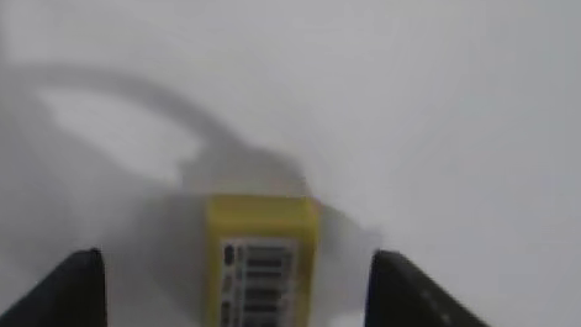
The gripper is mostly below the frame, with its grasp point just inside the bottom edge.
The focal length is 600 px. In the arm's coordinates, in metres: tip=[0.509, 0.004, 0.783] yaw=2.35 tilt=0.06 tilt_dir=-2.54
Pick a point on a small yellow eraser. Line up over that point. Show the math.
Small yellow eraser: pixel (258, 283)
Going straight down, the gripper lands at: (236, 311)
Offset right in the picture ≈ 0.005 m
Offset up in the picture ≈ 0.006 m
Picture right, in the arm's axes = (cos(yaw), sin(yaw)) = (cos(2.35), sin(2.35)) = (-0.703, 0.711)
Picture up, in the arm's axes = (-sin(yaw), cos(yaw)) = (-0.711, -0.703)
Move = offset right · picture right + offset up · picture up = 0.005 · (-0.703, 0.711) + 0.006 · (-0.711, -0.703) = (-0.008, -0.001) m
Goal = tip + move = (0.509, 0.004) + (-0.008, -0.001) = (0.501, 0.003) m
Distance to move = √((-0.008)² + (-0.001)²) = 0.008 m
Lined up to begin with (within 0.02 m)? 0.008 < 0.02, so yes
